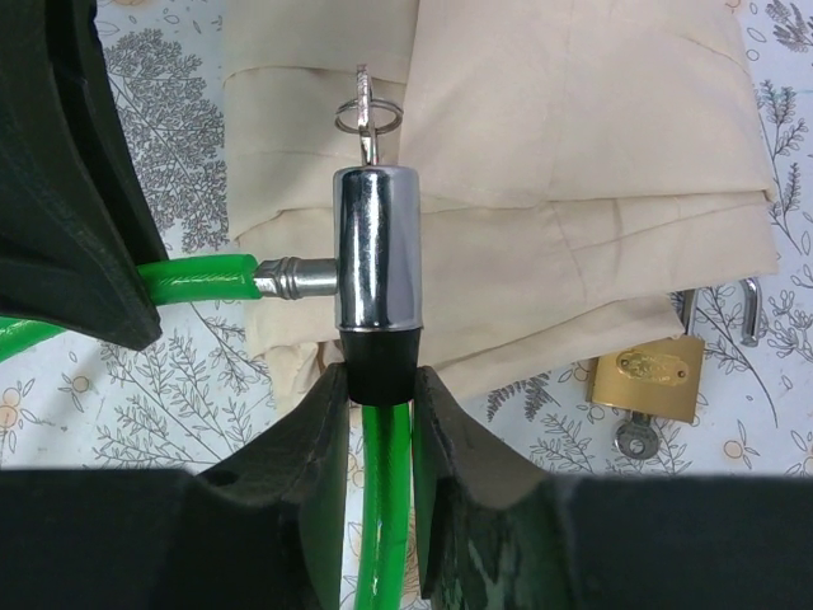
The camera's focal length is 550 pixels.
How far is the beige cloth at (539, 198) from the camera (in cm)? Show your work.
True span ≈ 23.1 cm
Opposite edges: (229, 198), (764, 198)
Span in pixels = 764 − 229 = 535 px
Depth = focal length × true span / span in pixels = 550 × 23.1 / 535 = 23.7 cm
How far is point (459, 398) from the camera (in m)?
0.246
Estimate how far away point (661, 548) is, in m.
0.031
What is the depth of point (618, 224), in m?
0.231
